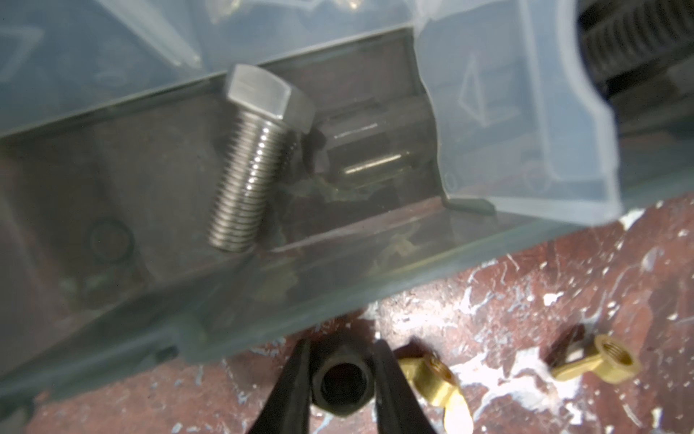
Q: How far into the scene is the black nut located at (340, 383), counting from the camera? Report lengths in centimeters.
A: Looks like 9.3 centimeters.
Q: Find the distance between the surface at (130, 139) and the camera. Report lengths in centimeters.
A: 8.1 centimeters, roughly.
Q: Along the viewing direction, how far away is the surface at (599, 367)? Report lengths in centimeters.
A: Estimated at 10.3 centimeters.
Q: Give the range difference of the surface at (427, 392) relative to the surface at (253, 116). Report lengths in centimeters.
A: Roughly 2.6 centimeters farther from the camera.
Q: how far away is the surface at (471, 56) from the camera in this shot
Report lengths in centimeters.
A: It's 6.1 centimeters away.
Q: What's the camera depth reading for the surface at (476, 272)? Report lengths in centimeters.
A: Maybe 10.3 centimeters.
